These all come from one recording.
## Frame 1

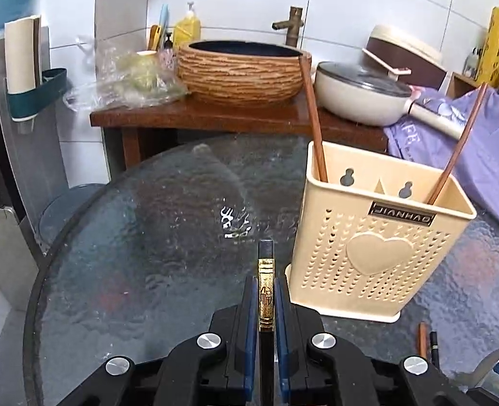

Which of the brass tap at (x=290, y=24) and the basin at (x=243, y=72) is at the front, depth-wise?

the basin

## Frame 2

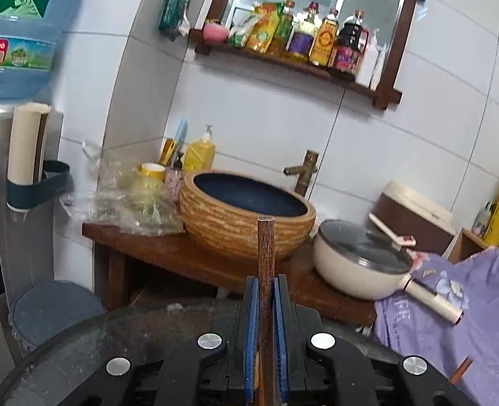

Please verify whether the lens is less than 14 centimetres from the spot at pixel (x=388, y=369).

yes

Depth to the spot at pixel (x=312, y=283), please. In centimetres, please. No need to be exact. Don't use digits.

seventy-four centimetres

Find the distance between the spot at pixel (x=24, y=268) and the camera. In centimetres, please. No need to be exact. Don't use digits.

sixty-seven centimetres

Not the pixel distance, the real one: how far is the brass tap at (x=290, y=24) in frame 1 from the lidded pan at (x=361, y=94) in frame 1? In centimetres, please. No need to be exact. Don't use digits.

forty centimetres

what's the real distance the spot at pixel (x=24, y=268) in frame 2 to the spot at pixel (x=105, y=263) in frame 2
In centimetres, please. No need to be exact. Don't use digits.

twenty-seven centimetres

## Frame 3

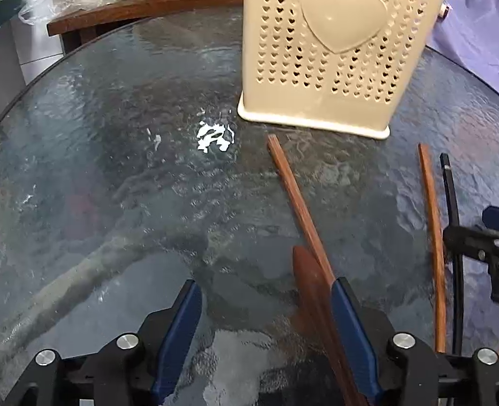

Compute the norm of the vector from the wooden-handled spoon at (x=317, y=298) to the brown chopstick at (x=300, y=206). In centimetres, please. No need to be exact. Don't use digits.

six centimetres

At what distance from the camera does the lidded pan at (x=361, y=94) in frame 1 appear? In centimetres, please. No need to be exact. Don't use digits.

sixty-seven centimetres

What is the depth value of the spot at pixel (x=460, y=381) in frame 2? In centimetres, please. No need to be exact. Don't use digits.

forty-eight centimetres

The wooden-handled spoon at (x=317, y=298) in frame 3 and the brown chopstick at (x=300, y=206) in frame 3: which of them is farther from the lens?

the brown chopstick

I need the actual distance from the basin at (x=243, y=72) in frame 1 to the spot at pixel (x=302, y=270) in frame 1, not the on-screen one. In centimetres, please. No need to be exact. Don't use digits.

fifty-five centimetres

